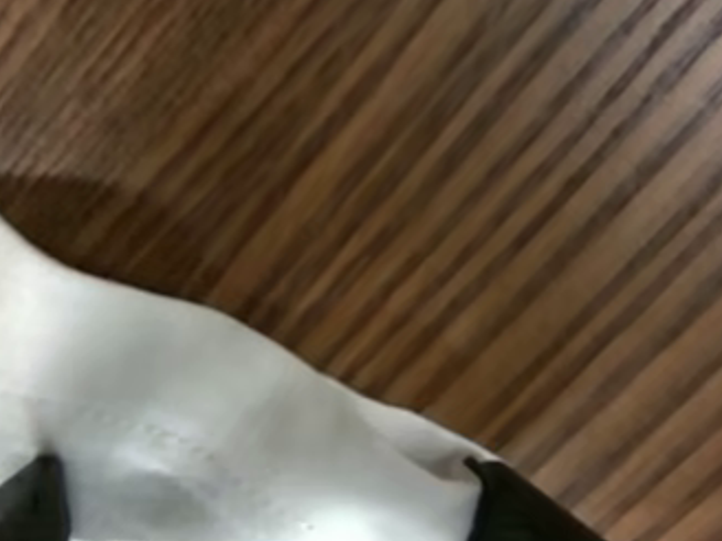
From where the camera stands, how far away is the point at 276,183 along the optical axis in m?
0.08

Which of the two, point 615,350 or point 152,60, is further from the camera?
point 615,350

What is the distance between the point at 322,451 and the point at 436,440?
1.6cm

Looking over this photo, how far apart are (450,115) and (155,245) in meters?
0.04

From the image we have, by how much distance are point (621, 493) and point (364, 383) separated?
4.1cm

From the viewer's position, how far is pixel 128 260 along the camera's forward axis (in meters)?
0.08

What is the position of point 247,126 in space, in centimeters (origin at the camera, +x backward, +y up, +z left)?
(-8.0, 1.6, 1.3)

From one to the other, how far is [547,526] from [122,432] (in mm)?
51

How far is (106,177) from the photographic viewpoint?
80 mm

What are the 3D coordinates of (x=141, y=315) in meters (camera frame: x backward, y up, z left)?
(-0.085, -0.005, 0.027)

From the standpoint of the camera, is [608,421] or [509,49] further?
[608,421]

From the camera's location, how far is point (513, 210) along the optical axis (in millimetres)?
88

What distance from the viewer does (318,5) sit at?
76 millimetres

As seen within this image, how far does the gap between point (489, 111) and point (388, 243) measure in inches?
0.76

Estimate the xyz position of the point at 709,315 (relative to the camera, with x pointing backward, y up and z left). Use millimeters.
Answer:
(-96, -6, -44)

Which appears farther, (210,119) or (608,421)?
(608,421)

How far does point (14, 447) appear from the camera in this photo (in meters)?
0.09

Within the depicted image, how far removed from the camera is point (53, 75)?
2.96 inches

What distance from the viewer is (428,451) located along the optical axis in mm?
98

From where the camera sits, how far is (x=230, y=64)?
77 mm
